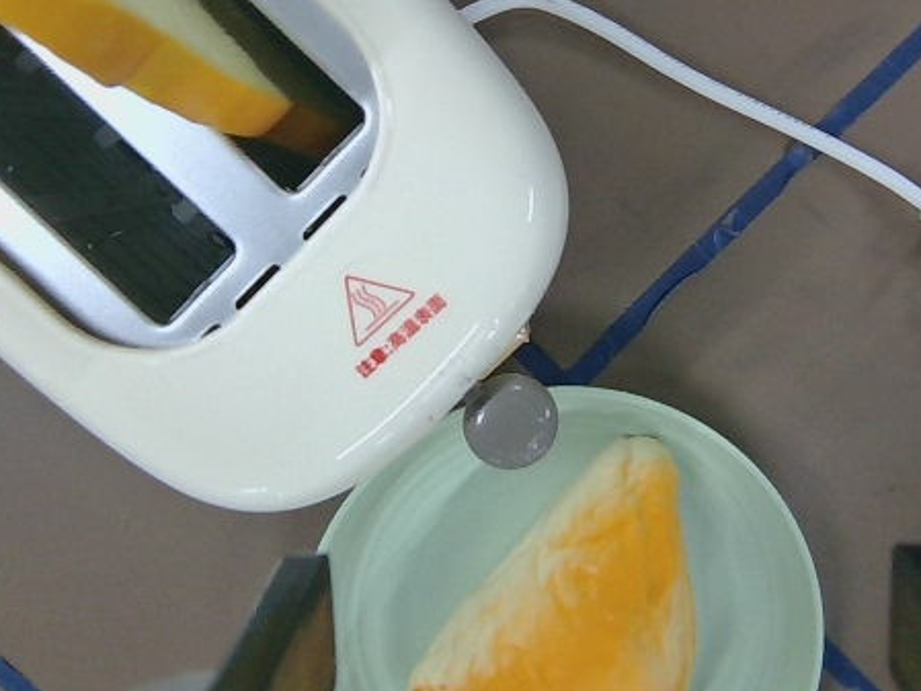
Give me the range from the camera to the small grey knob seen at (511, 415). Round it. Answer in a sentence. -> Along the camera's viewing axis, the small grey knob seen at (511, 415) is 24 centimeters out.
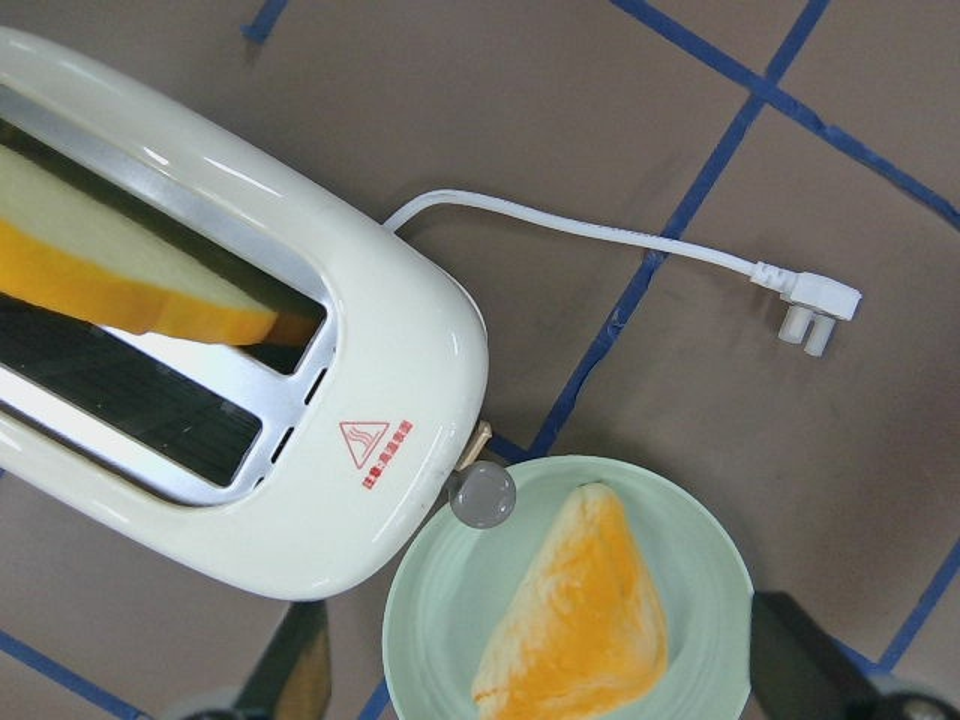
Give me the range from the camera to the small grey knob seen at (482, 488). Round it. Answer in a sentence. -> Along the camera's viewing axis, the small grey knob seen at (482, 488) is 25 centimeters out.
